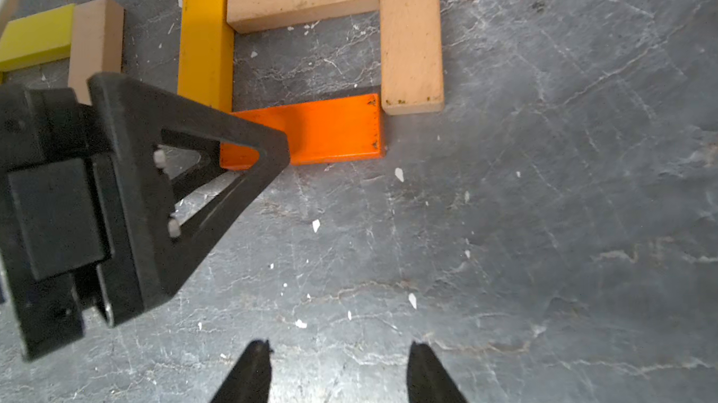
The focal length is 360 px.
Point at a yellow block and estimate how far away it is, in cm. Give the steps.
Location: (207, 34)
Opposite edges: (181, 34), (233, 35)
Apparent size = sqrt((233 - 181)**2 + (35 - 34)**2) = 52 px
Physical size ~ 3.2 cm
Depth = focal length * physical size / apparent size = 360 * 3.2 / 52 = 22.2 cm
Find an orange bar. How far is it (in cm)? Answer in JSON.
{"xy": [334, 130], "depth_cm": 17.9}
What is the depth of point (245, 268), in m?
0.198
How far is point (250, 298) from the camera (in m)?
0.195
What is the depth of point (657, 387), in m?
0.140
